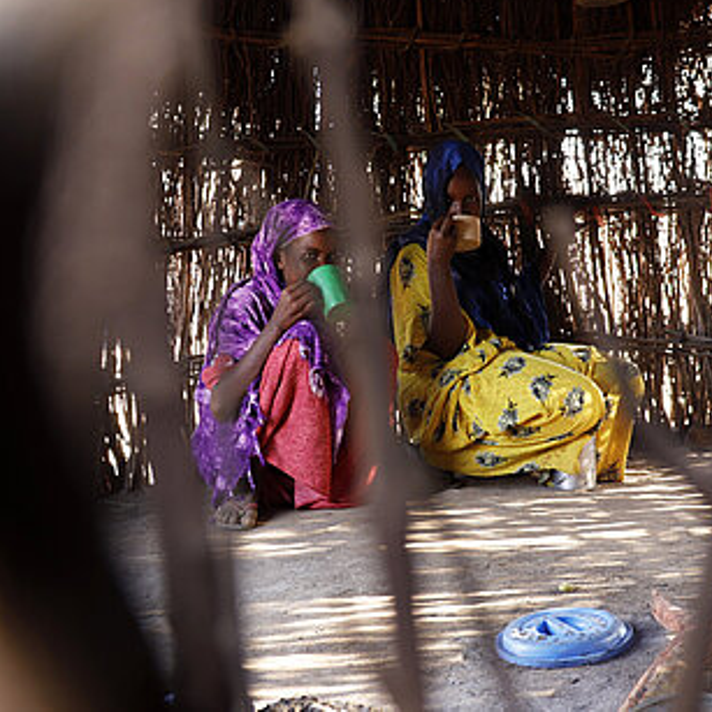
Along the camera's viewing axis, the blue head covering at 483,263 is 3.746 m out.
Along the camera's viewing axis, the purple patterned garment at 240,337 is 3.298 m out.
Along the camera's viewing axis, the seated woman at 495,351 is 3.558 m out.
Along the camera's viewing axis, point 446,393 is 3.518 m out.
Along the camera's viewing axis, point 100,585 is 1.367 m out.
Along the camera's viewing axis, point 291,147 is 3.882 m out.
